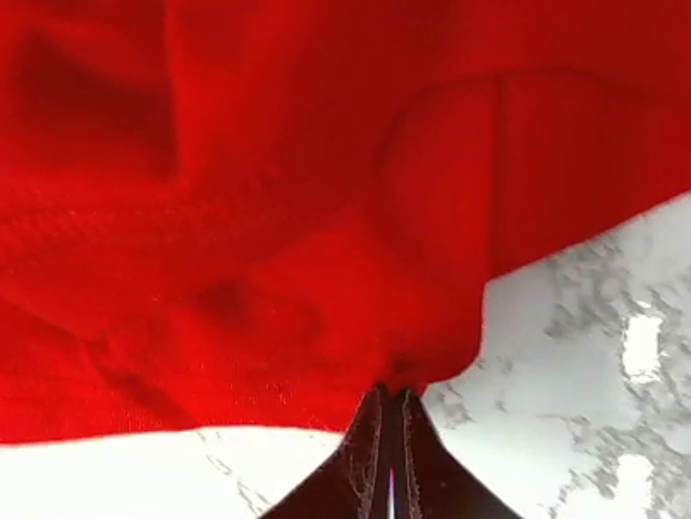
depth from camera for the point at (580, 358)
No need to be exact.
14 cm
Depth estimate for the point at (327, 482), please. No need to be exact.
9 cm
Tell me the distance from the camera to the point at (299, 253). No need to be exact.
13 cm
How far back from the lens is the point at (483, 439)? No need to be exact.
15 cm
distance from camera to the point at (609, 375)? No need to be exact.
14 cm
